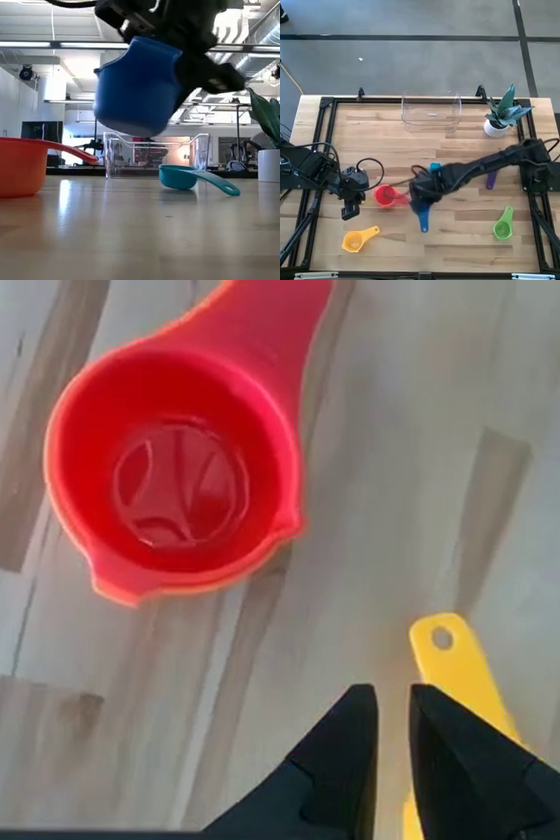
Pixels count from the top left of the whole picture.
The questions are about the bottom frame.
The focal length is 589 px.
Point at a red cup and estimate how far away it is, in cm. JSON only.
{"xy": [180, 481], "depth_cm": 23.8}
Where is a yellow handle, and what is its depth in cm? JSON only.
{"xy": [459, 669], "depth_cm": 25.7}
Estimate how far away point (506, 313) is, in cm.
30.3
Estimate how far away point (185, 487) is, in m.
0.24
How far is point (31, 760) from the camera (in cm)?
23.1
